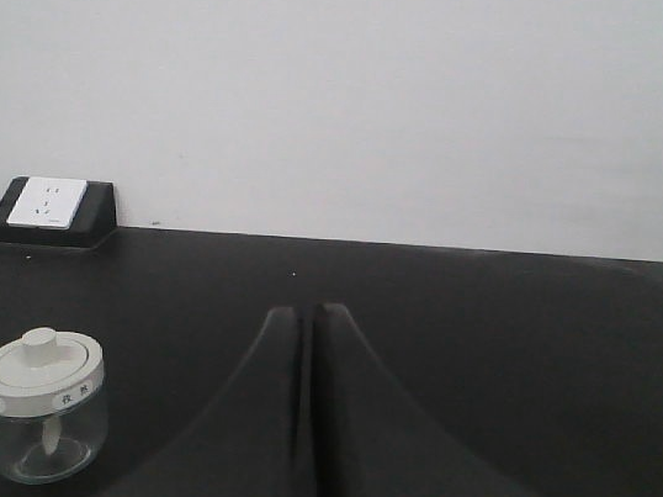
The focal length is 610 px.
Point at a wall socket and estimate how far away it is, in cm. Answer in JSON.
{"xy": [48, 202], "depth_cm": 84.9}
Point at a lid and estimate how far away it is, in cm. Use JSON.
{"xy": [48, 371], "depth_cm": 41.1}
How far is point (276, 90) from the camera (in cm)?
82.5
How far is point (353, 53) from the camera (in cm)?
80.0
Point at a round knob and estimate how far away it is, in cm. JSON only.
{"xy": [40, 342], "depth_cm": 41.4}
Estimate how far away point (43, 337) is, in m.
0.42
